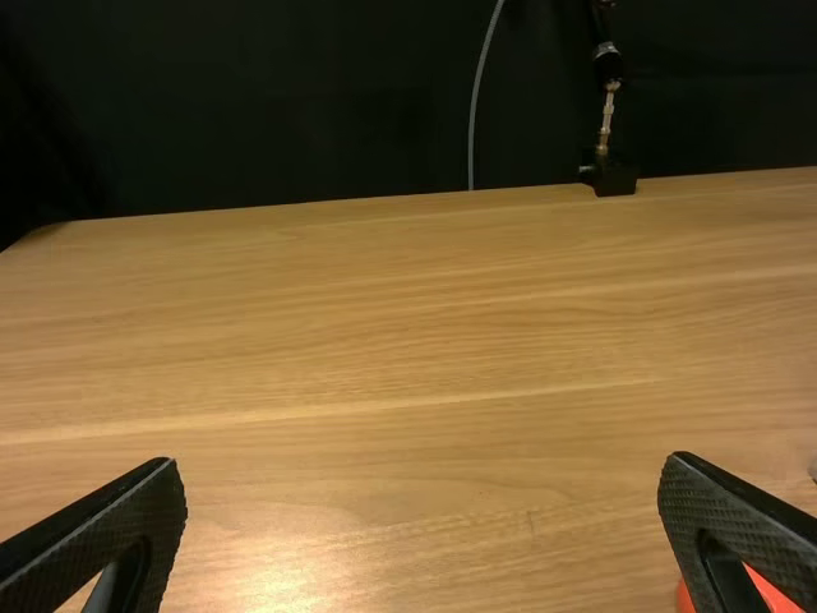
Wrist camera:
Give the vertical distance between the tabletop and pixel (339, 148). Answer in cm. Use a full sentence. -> Pixel (339, 148) is 3.4 centimeters above the tabletop.
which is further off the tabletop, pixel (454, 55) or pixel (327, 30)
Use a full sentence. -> The one that's higher is pixel (327, 30).
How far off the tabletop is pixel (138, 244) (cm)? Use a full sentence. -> Pixel (138, 244) is 0.0 centimeters above the tabletop.
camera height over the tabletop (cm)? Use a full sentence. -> The lens's height over the tabletop is 22.3 centimeters.
